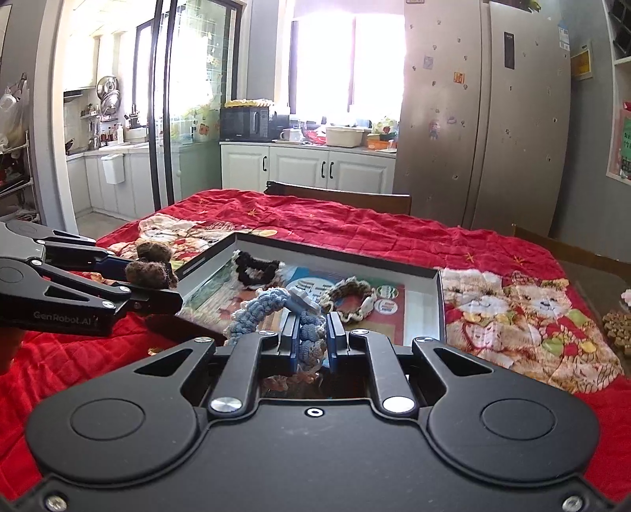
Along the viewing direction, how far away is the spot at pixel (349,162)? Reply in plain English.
The spot at pixel (349,162) sits 1.83 m from the camera.
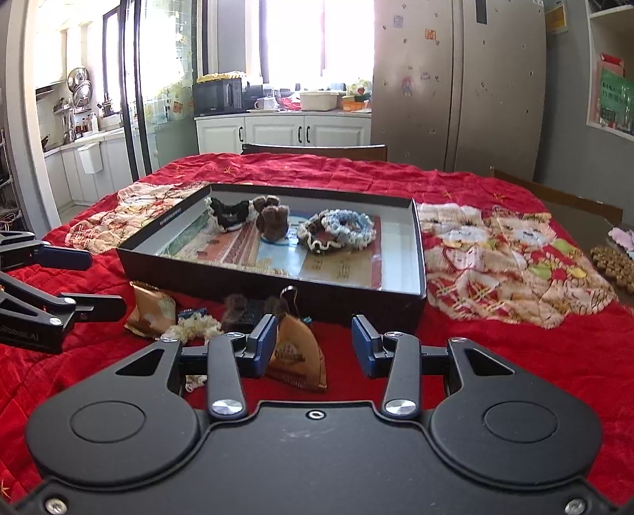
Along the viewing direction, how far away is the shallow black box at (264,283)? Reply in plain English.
The shallow black box at (264,283) sits 0.24 m from the camera.
